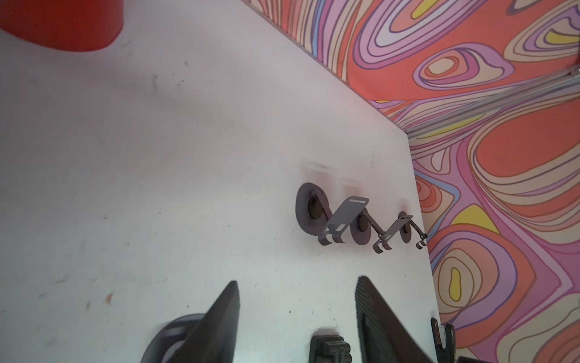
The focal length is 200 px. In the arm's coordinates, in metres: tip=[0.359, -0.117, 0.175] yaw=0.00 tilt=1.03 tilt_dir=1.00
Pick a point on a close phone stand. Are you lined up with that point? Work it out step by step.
Close phone stand: at (355, 213)
Spot straight below the gripper: (186, 272)
Offset right in the picture ~ 0.210 m
Offset up in the picture ~ 0.071 m
Picture right, in the arm's axes = (cos(yaw), sin(yaw)) = (cos(0.00), sin(0.00)) = (1.000, 0.000)
Picture up, in the arm's axes = (-sin(yaw), cos(yaw)) = (0.000, 1.000)
Move = offset right * picture right + offset up * picture up = 0.210 * (1.000, 0.000) + 0.071 * (0.000, 1.000) = (0.210, 0.071) m
Goal = tip + move = (0.359, -0.117) + (0.210, 0.071) = (0.569, -0.046) m
Length of the move = sqrt(0.210**2 + 0.071**2) = 0.222 m
Lined up (within 0.02 m)? 0.222 >= 0.02, so no
